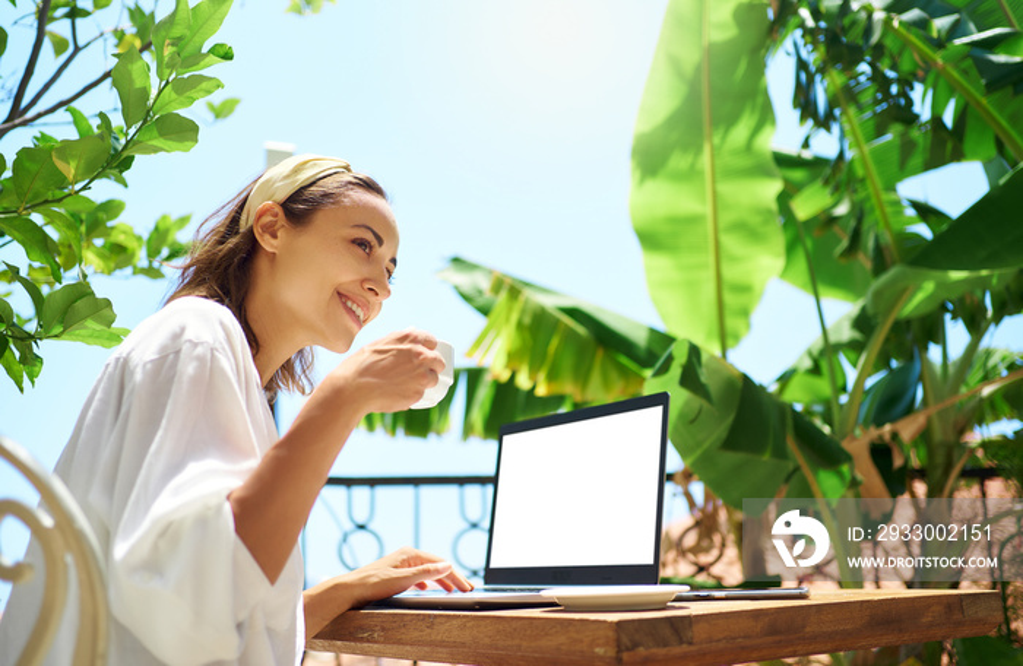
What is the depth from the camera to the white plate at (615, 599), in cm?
86.6
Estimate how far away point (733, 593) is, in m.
1.133
